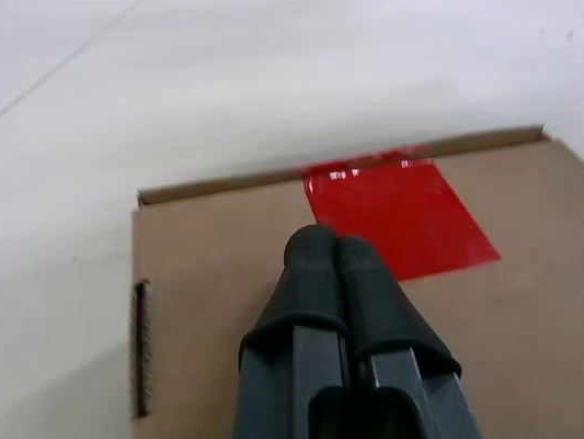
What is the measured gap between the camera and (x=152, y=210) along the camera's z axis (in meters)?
0.13

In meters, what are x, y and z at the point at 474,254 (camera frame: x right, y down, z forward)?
(0.051, 0.010, 0.118)

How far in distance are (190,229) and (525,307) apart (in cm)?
9.1

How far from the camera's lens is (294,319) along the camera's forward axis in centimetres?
6.5

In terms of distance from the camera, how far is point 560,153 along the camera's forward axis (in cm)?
14.5

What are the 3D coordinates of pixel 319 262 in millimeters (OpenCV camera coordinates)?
(5, 8, 83)

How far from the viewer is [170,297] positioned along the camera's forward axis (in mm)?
109

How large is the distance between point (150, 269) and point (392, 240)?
2.63 inches

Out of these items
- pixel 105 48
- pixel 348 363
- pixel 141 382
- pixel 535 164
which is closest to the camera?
pixel 348 363

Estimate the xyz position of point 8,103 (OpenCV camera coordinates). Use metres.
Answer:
(-0.194, -0.079, 0.298)

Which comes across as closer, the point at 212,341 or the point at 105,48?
the point at 212,341

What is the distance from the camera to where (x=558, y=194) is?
13.2 cm

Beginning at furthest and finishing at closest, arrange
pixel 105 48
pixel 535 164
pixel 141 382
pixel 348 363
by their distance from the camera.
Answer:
pixel 105 48 → pixel 535 164 → pixel 141 382 → pixel 348 363

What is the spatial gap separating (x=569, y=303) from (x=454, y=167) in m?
0.06

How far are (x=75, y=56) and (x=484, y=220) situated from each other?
0.34 m

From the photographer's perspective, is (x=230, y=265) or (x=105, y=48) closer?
(x=230, y=265)

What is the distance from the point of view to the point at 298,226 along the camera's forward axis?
0.405 ft

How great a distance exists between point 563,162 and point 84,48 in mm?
351

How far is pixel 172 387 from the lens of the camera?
92 mm

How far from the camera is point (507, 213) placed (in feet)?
0.42

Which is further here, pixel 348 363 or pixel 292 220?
pixel 292 220

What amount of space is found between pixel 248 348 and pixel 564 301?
0.09 m

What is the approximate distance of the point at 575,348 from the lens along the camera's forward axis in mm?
96
